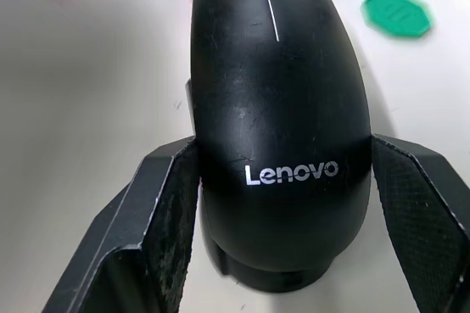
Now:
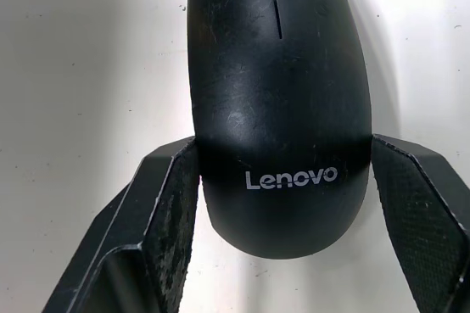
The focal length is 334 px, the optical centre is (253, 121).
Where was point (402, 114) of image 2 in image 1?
hidden
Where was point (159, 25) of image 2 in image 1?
[164, 113]
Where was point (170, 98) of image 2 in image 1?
hidden
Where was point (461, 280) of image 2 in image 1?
on the gripper
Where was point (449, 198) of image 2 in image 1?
on the gripper
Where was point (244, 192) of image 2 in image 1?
moved
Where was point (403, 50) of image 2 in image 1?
hidden
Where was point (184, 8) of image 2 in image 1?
[185, 101]
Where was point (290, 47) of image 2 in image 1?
moved
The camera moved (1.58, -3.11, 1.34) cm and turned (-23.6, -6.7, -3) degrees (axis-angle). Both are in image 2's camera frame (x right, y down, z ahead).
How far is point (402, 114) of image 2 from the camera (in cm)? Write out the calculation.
Match in image 1: hidden, so can't triangulate
Depth ~ 12.9 cm
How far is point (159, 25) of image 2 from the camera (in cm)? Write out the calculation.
Match in image 1: (164, 113)
Lens distortion: small
Corrected for the turn = (164, 113) rotated by (23.6, 6.7, 3) degrees = (203, -37)
Parallax in y = -37 - 25 = -62 px
Pixels from centre = -37 - 121 = -158 px
Depth = (focal length * move down - pixels from centre * move ahead) / parallax = (334 * (-3.11) - (-158) * 1.34) / (-62) = (-1038.74 - (-211.72)) / (-62) = -827.02 / (-62) = 13.3 cm
